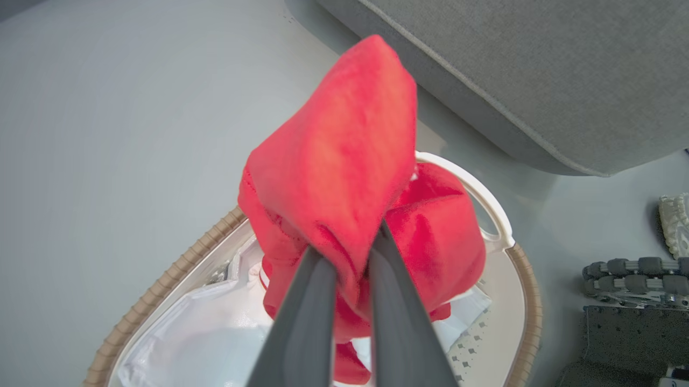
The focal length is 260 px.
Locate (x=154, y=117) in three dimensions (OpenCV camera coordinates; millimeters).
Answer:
(-259, -90, 348)

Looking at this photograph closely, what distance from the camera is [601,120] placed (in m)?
0.26

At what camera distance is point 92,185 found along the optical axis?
0.31 meters

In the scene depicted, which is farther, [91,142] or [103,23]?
[103,23]

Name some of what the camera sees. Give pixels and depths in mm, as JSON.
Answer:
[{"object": "white liner sheet", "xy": [204, 333], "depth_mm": 196}]

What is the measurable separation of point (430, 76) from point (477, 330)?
0.32m

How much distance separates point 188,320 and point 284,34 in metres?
0.43

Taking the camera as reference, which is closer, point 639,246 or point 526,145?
point 526,145

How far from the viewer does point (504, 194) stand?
16.85 inches

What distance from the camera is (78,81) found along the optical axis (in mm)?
341

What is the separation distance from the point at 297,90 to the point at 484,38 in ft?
0.85

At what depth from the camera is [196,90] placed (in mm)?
372

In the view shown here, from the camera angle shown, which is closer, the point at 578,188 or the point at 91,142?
the point at 91,142

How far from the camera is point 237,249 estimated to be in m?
0.20

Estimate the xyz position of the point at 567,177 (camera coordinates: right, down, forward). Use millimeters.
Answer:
(399, -12, 465)

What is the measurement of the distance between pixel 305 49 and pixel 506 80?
12.02 inches

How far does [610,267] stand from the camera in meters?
0.34

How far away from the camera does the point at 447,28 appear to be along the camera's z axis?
0.29 metres
